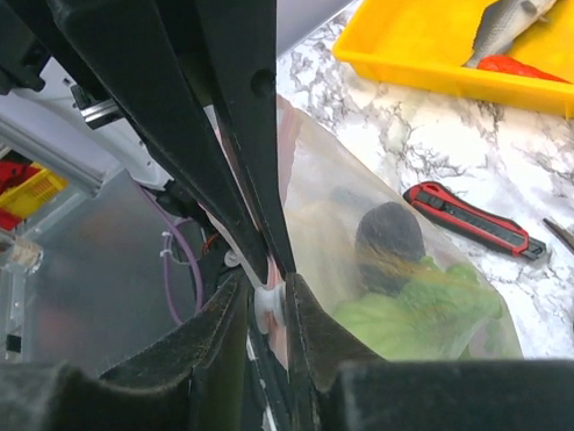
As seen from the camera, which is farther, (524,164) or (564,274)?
(524,164)

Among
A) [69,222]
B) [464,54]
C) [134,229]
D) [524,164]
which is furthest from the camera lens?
[69,222]

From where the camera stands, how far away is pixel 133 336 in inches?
26.39

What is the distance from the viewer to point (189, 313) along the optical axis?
0.632 m

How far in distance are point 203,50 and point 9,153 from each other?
2.602 metres

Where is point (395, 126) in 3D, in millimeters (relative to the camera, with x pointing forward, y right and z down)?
(597, 142, -116)

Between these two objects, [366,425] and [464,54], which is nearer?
[366,425]

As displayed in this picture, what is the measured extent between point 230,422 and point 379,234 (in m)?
0.189

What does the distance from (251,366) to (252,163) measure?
1.464ft

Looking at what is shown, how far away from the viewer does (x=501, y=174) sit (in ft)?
1.626

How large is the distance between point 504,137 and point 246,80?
46.3cm

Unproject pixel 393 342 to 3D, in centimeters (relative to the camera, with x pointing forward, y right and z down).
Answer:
(26.0, 6.1, 7.3)

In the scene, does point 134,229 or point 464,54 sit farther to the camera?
point 134,229

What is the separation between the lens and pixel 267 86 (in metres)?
0.135

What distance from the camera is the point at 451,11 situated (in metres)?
0.634

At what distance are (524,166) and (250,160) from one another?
1.421 feet

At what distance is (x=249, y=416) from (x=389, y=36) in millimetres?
552

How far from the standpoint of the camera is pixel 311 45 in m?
0.760

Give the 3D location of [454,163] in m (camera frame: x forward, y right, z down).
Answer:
(0.530, 0.195, -0.060)

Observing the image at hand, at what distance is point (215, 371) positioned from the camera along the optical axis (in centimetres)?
7.9

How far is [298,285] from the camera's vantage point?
13.0cm

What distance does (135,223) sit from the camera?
0.790 metres

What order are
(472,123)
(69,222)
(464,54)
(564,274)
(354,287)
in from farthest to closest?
(69,222)
(464,54)
(472,123)
(564,274)
(354,287)
